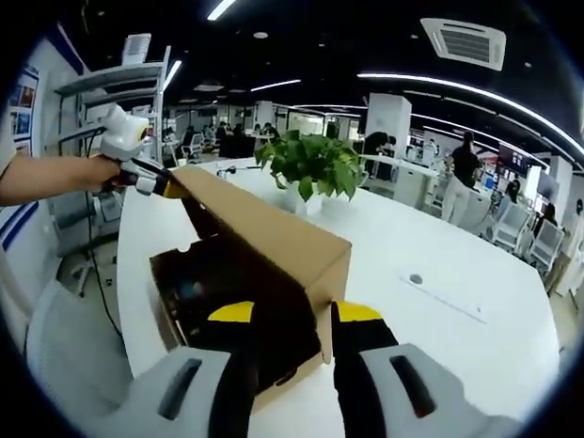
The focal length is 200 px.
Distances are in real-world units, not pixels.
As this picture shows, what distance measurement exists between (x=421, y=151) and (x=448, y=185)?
3.089 meters

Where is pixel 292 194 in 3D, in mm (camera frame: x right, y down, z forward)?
(3, -88, 693)

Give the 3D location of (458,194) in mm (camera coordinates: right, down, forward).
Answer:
(2111, -306, 1845)

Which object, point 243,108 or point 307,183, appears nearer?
point 307,183

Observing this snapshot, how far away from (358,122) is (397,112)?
4.563 ft

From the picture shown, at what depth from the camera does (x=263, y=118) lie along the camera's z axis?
19.835 ft

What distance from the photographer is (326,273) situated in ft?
0.363

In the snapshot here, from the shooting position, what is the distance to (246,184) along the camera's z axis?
3.301 ft

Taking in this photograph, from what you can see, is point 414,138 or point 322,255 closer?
point 322,255

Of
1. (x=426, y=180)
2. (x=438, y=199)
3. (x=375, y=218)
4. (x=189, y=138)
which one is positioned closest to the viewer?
(x=375, y=218)

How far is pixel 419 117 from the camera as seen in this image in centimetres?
488.9

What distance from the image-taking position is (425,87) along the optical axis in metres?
3.116

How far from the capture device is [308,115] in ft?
18.930

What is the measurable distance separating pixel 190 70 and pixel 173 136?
1.975 meters

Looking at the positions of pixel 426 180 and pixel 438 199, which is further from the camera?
pixel 426 180

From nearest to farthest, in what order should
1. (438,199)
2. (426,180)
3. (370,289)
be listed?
(370,289)
(438,199)
(426,180)

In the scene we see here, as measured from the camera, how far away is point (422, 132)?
515.8cm

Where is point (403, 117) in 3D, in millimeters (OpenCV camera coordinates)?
(3112, -2833, 4343)

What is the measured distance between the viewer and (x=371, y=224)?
0.691m

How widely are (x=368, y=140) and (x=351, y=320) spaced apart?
18.054 feet

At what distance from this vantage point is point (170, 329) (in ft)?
0.836

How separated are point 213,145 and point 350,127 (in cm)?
422.2

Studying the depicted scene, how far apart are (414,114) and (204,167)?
21.085 ft
